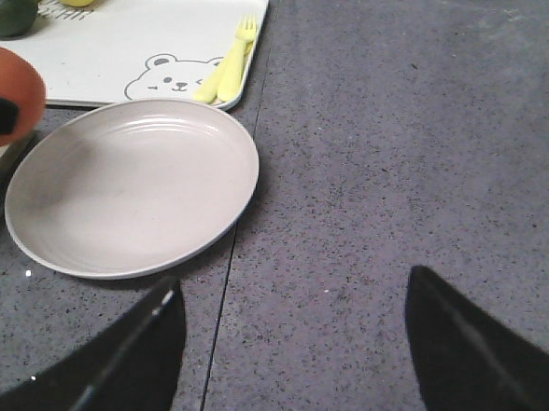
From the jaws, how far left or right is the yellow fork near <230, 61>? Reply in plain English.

Compared with the fingertips, the yellow fork near <230, 61> sits off to the side by 7.5cm to the left.

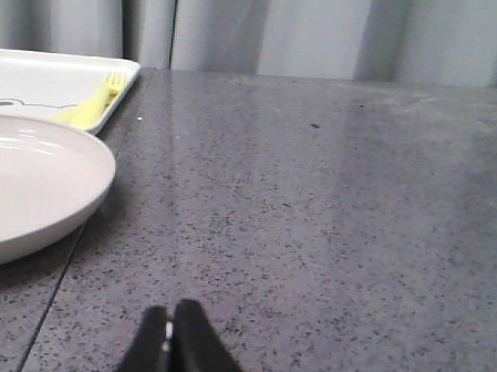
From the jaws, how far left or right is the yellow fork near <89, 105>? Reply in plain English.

Compared with the fingertips, the yellow fork near <89, 105> sits off to the side by 7.8cm to the left.

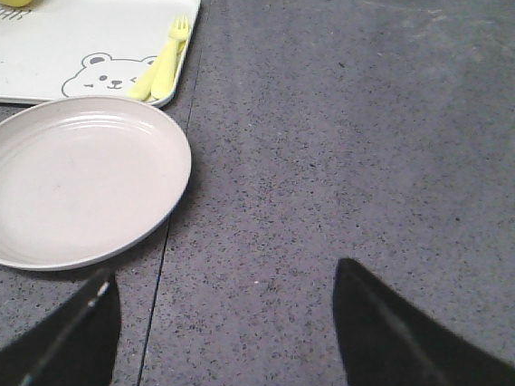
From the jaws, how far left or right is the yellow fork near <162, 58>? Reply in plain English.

Compared with the fingertips, the yellow fork near <162, 58> sits off to the side by 7.6cm to the left.

